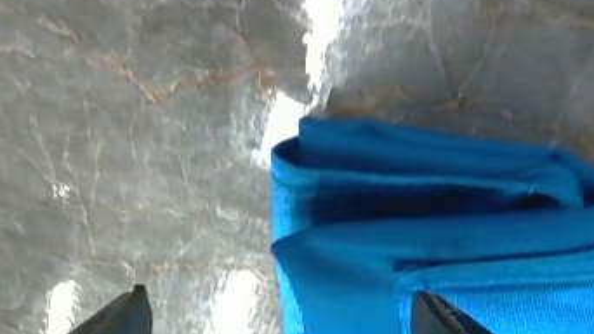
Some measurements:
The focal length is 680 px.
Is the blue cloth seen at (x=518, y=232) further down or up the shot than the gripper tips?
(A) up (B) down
(A)
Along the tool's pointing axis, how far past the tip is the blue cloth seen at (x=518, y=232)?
1.3 cm.
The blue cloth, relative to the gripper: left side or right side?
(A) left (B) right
(B)
